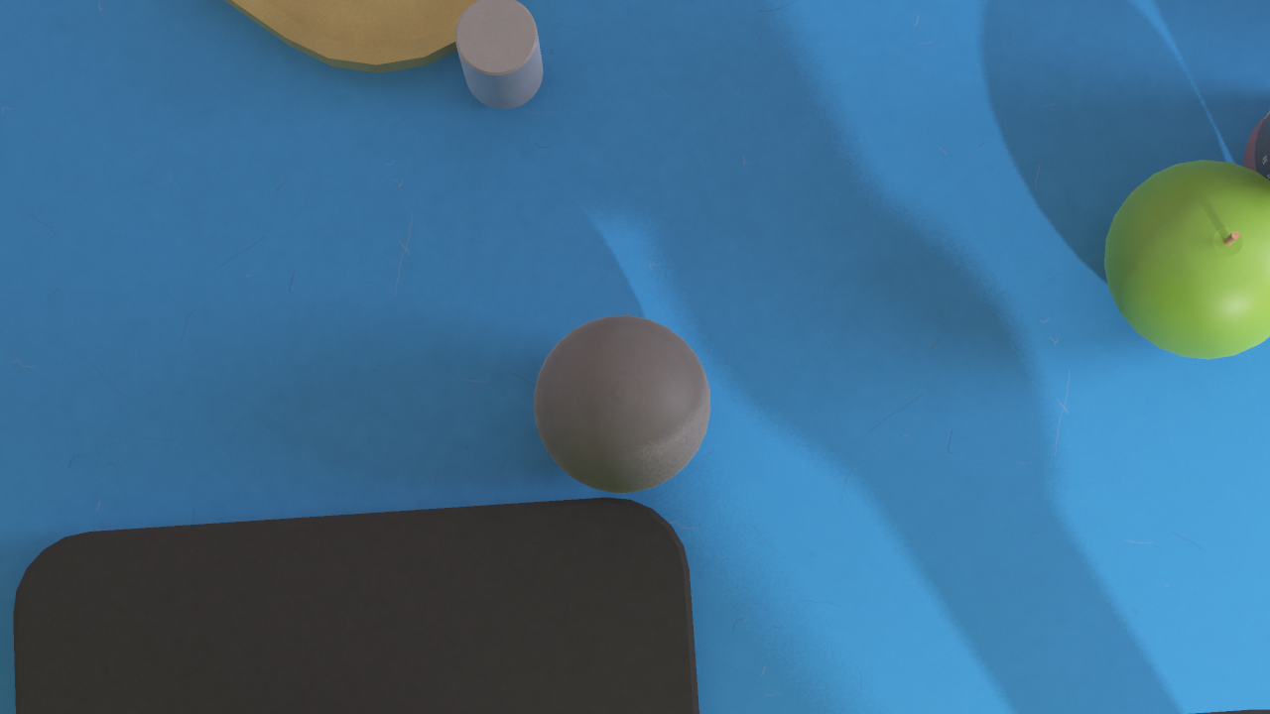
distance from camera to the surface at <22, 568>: 0.78 m
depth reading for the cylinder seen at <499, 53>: 0.76 m
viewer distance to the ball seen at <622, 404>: 0.73 m
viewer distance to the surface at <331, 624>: 0.77 m
